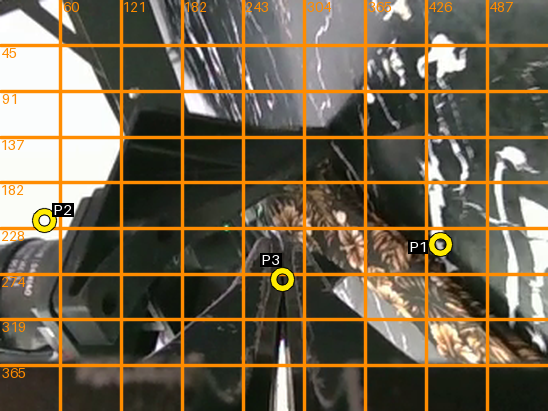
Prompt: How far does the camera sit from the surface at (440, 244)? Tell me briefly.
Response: Roughly 20.6 cm from the viewpoint.

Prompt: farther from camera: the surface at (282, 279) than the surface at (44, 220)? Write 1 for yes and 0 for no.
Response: 0

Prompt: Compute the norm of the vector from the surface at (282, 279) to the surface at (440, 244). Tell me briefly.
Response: Roughly 10.5 cm.

